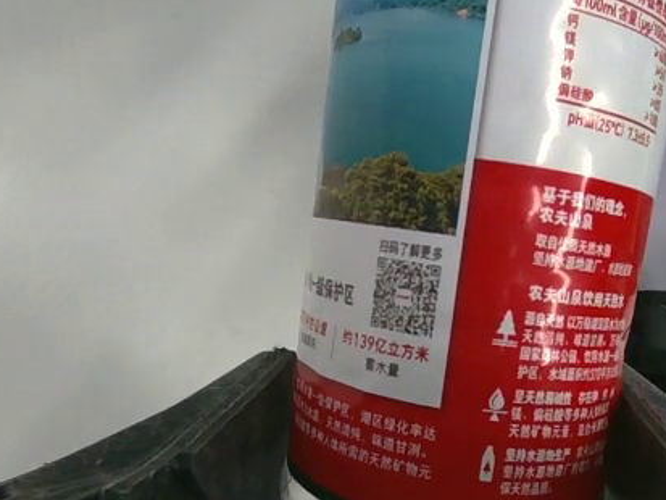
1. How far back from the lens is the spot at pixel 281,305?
Approximately 410 millimeters
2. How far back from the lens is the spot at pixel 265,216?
Approximately 424 millimeters
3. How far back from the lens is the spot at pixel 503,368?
Approximately 98 millimeters
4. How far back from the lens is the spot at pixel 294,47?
Approximately 489 millimeters
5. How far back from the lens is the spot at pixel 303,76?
Approximately 487 millimeters
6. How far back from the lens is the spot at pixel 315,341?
Approximately 116 millimeters
